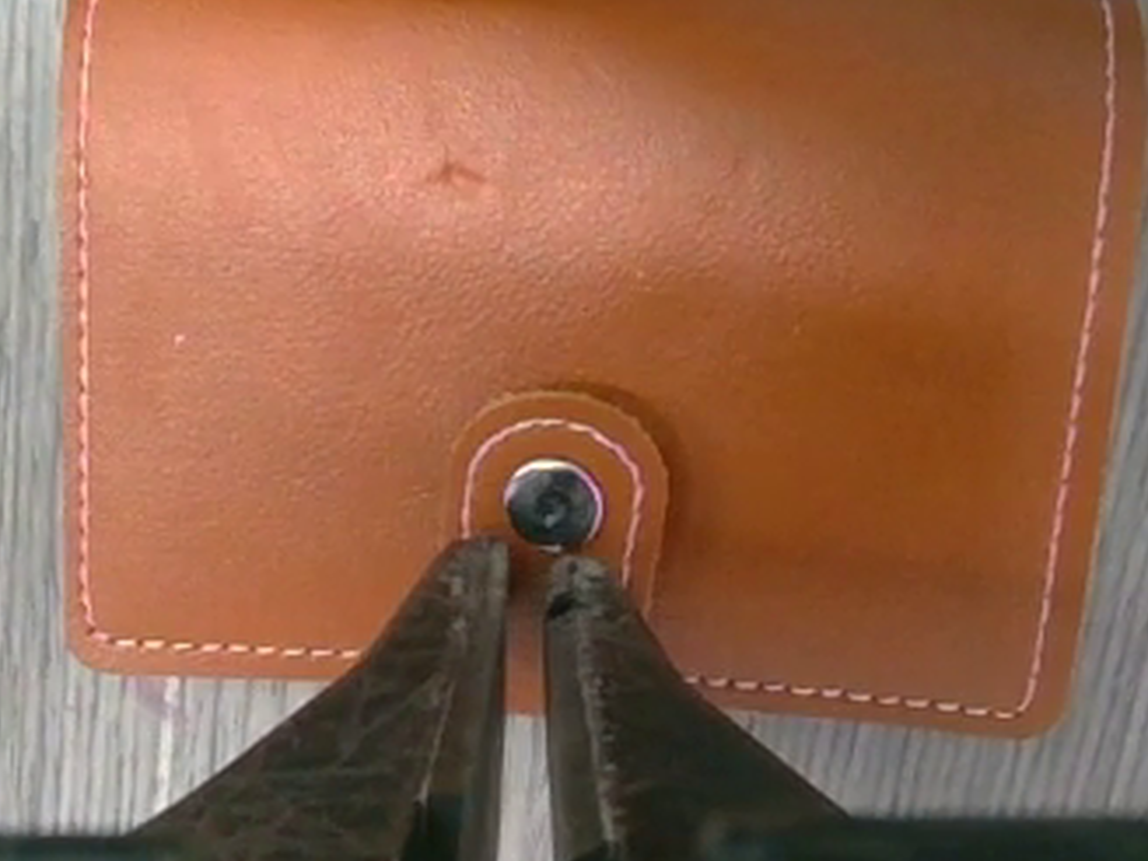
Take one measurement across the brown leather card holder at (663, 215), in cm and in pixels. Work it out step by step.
Actual size ≈ 10.3 cm
Edge pixels: (63, 283), (1117, 359)
Apparent size = sqrt((1117 - 63)^2 + (359 - 283)^2) = 1057 px
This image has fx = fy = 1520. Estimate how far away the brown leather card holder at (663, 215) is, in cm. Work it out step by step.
Distance = focal length * actual size / apparent size = 1520 * 10.3 / 1057 = 14.8 cm
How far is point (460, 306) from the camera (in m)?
0.15
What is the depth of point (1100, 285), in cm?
14.2
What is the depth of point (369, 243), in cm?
14.9
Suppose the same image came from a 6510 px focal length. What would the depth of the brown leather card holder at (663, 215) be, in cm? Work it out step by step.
Distance = focal length * actual size / apparent size = 6510 * 10.3 / 1057 = 63.4 cm
